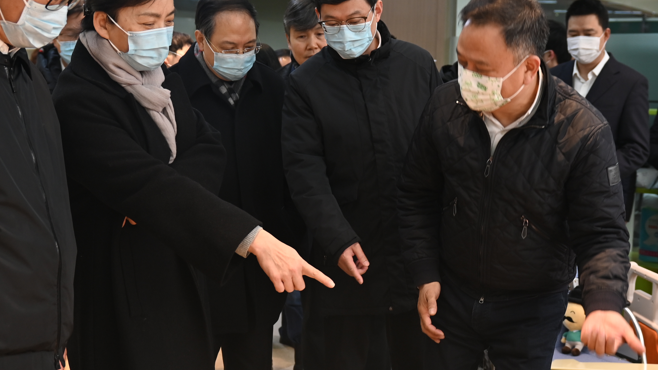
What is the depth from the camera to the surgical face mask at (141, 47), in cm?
196.0
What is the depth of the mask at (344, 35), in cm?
240.0
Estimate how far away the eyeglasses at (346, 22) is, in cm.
231.0
